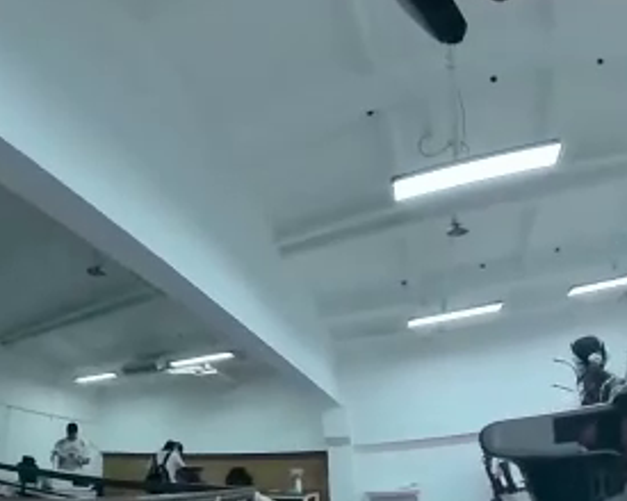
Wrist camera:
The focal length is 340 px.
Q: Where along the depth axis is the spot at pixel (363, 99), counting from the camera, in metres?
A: 2.894
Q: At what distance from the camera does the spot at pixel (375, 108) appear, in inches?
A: 116.7
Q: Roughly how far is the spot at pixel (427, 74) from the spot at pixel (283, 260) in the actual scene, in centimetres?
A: 225.0
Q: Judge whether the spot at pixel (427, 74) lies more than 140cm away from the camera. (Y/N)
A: Y
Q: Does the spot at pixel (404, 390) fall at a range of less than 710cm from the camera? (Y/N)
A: Y
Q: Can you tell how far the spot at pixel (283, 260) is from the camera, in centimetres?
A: 394.8
